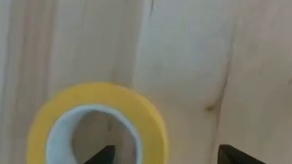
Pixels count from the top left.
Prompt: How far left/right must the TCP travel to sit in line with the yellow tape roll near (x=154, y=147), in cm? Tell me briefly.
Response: Probably 0.8 centimeters left.

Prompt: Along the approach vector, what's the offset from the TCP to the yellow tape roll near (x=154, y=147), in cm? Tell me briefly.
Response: 0.9 centimeters more.

